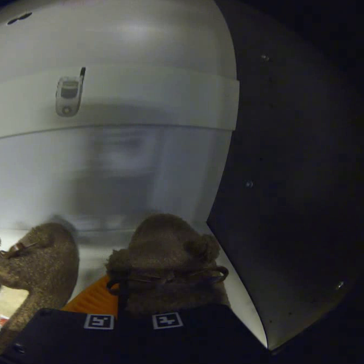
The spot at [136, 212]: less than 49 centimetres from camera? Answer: yep
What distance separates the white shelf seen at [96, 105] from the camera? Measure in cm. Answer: 13
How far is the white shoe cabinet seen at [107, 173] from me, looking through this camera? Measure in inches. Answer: 7
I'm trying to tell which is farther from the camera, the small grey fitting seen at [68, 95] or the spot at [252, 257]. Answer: spot at [252, 257]
